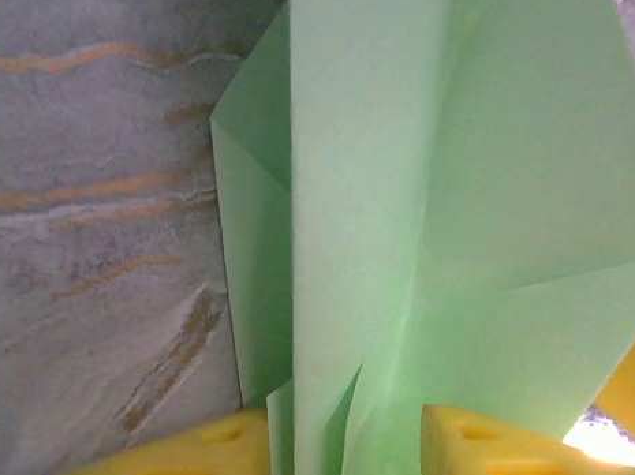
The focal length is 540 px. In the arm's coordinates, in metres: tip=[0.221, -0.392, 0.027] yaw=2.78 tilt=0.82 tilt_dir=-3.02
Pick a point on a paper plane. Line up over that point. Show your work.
Paper plane: at (443, 179)
Going straight down, the gripper lands at: (342, 433)
Gap right in the image ~ 0.019 m
Gap up in the image ~ 0.043 m
Image right, in the arm's axes = (cos(yaw), sin(yaw)) = (cos(2.78), sin(2.78)) = (-0.935, 0.354)
Image up, in the arm's axes = (-sin(yaw), cos(yaw)) = (-0.354, -0.935)
Move = gap right * image right + gap up * image up = 0.019 * (-0.935, 0.354) + 0.043 * (-0.354, -0.935) = (-0.033, -0.033) m
New position = tip + move = (0.221, -0.392) + (-0.033, -0.033) = (0.188, -0.425) m
Length of the move = sqrt((-0.033)**2 + (-0.033)**2) = 0.047 m
Lined up to begin with (within 0.02 m)? 0.047 >= 0.02, so no
